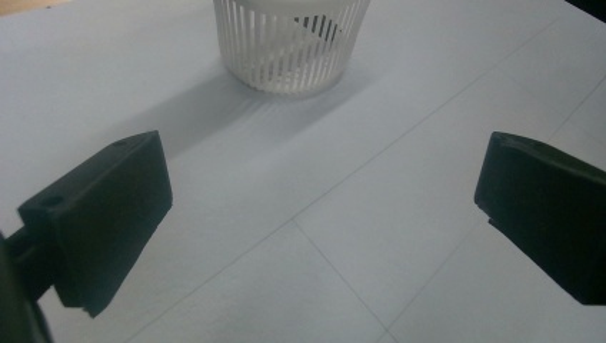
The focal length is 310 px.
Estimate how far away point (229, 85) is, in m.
0.27
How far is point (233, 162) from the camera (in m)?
0.24
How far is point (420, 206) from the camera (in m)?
0.24
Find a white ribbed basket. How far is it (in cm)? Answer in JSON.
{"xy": [286, 39], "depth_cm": 21.8}
